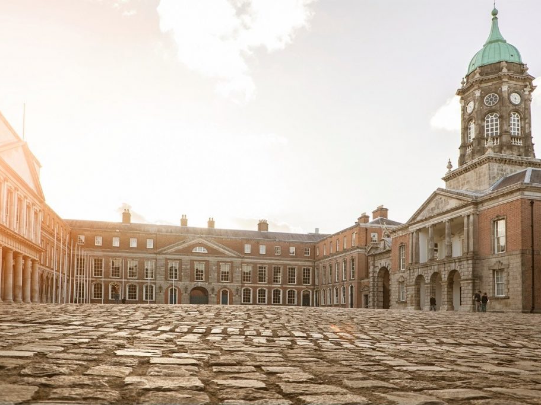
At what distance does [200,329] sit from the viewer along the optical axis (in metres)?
9.92

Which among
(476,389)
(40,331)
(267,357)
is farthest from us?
(40,331)

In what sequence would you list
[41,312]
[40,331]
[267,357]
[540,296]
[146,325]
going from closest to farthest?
1. [267,357]
2. [40,331]
3. [146,325]
4. [41,312]
5. [540,296]

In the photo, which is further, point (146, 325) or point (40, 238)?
point (40, 238)

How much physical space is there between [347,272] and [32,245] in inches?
1389

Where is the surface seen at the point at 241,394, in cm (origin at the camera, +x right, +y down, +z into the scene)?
(-20, 134, 398)

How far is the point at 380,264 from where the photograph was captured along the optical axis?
186 feet

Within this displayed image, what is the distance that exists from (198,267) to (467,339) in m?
65.7

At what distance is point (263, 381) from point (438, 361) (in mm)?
2607

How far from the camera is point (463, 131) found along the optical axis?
46987 millimetres

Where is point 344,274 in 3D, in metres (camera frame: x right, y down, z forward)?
(8.58, 8.45, 66.57)

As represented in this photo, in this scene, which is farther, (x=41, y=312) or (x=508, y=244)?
(x=508, y=244)

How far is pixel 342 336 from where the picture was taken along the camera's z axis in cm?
959

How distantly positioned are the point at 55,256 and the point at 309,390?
191 ft

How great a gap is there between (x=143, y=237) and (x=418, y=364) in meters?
70.1

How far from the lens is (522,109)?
1728 inches

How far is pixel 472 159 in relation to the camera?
44.7 metres

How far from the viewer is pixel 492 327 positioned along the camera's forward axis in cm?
1404

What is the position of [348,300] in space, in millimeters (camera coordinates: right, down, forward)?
(8770, 11115, 64378)

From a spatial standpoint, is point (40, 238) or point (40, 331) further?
point (40, 238)

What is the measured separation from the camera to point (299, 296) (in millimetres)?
77287

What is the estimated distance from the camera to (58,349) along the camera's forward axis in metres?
5.92

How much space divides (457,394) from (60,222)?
6358cm
